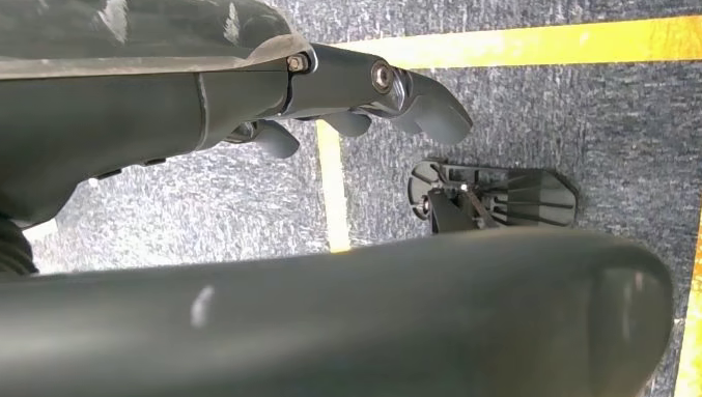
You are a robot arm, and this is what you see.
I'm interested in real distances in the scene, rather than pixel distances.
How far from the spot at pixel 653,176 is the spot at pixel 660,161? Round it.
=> They're about 2 cm apart.
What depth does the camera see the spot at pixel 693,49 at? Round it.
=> Roughly 49 cm.
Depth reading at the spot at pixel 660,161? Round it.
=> Around 53 cm.
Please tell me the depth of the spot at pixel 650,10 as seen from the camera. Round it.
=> It's roughly 50 cm from the lens.
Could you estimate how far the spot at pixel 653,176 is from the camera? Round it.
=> It's 53 cm away.
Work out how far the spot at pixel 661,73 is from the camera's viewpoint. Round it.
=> That's 51 cm.
